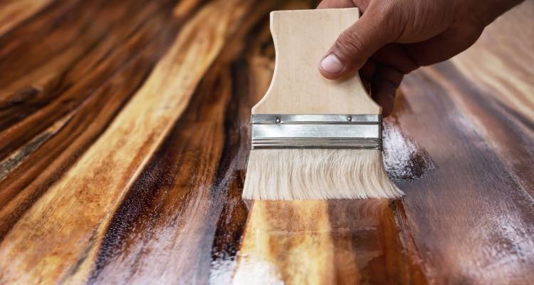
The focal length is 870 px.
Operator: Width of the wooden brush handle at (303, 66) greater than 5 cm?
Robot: Yes
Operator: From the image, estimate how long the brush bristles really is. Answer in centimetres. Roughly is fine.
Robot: About 9 cm
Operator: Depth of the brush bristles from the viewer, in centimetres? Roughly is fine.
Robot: About 58 cm
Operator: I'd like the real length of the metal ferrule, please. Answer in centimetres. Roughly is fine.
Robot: About 9 cm
